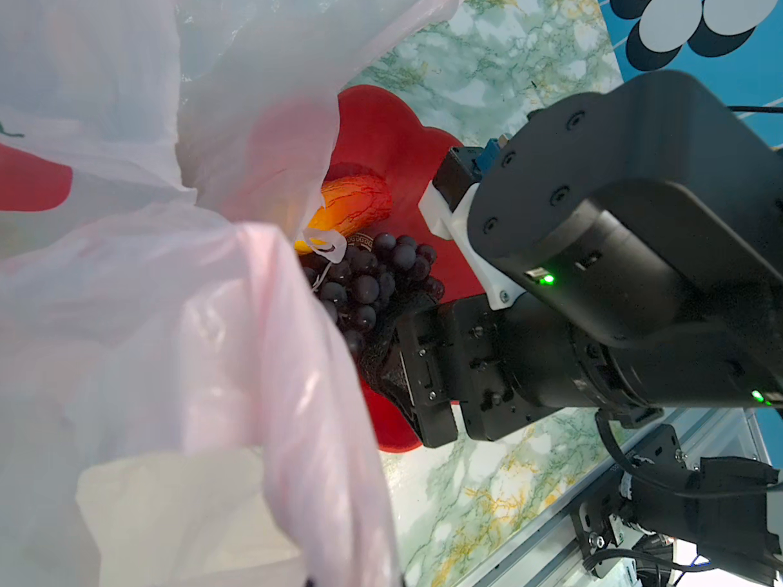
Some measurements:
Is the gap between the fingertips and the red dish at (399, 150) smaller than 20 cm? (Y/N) N
